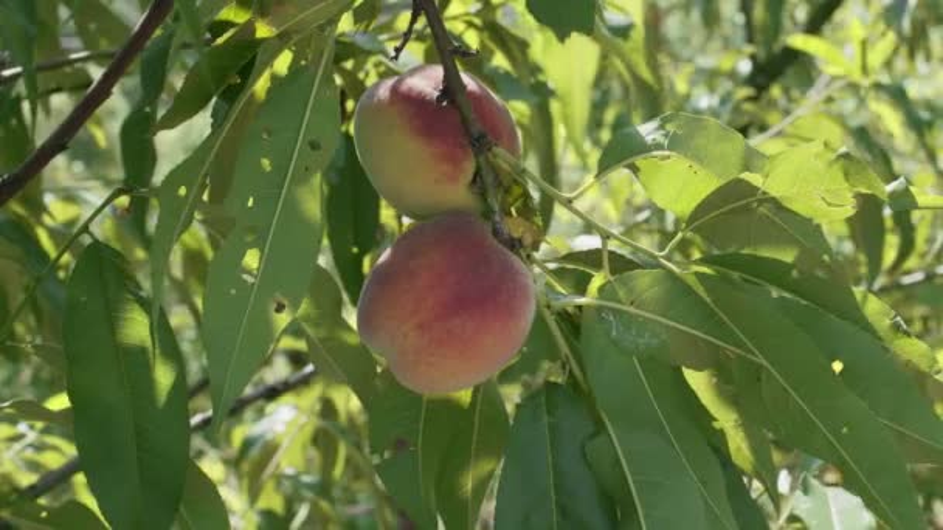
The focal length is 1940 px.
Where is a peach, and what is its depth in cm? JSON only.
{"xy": [445, 306], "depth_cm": 68.9}
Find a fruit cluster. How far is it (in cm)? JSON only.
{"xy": [450, 245], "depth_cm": 69.3}
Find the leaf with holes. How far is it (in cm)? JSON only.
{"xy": [272, 225], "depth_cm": 66.7}
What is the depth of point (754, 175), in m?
0.709
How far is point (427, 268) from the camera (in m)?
0.690
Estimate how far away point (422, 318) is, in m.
0.690
